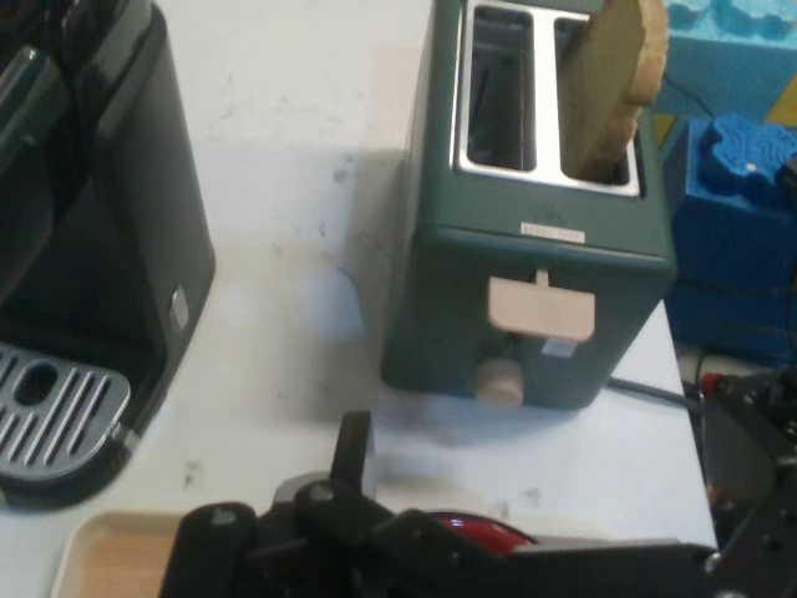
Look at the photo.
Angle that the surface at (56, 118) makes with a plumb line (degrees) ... 5
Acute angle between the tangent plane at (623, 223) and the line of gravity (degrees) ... 89
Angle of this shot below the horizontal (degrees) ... 55
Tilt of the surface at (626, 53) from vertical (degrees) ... 10
